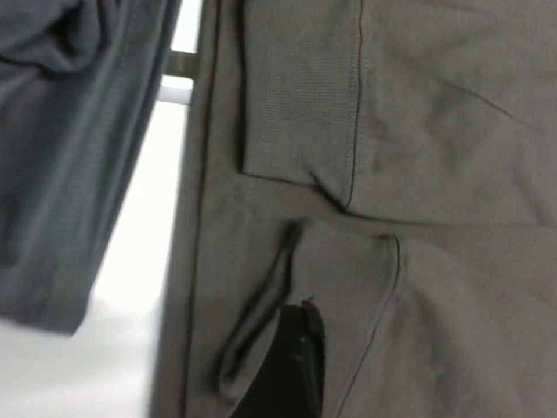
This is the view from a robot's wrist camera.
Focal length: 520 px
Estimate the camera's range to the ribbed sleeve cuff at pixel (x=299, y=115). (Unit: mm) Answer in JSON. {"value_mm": 220}
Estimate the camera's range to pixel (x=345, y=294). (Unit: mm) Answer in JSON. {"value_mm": 226}
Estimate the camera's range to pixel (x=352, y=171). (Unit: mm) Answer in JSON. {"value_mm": 229}
